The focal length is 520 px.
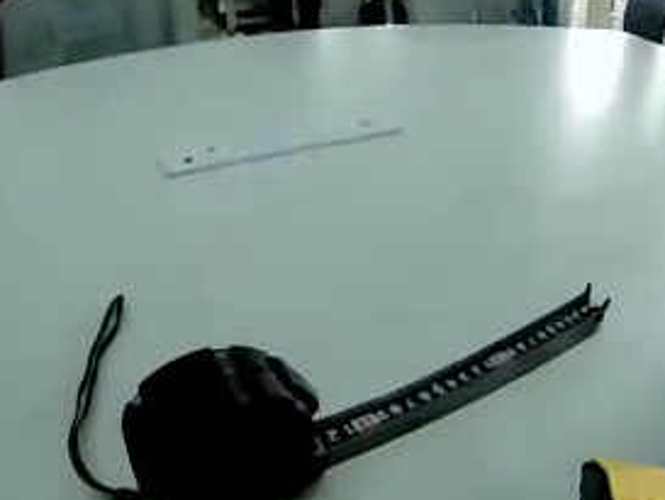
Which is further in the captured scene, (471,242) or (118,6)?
(118,6)

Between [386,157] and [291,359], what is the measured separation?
306 millimetres

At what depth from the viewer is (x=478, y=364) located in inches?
11.93

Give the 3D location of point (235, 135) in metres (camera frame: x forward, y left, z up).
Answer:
(0.592, 0.115, 0.135)

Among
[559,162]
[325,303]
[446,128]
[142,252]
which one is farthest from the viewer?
[446,128]

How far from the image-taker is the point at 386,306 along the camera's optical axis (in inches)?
14.17

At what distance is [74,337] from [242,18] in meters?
3.47

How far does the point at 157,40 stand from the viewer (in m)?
1.11

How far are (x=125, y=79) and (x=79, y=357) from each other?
639 millimetres

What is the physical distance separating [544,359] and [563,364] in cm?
1.5

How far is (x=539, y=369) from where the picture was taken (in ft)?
1.02

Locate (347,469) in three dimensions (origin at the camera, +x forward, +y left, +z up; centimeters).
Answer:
(25.3, -0.9, -11.4)

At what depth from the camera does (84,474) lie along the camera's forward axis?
22.7cm

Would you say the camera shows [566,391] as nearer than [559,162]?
Yes

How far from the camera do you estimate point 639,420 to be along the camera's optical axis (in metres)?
0.27

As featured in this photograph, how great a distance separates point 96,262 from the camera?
1.260 ft

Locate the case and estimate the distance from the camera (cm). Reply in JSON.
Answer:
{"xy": [227, 437], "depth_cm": 18.5}

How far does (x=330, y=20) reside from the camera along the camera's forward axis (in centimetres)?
356.2
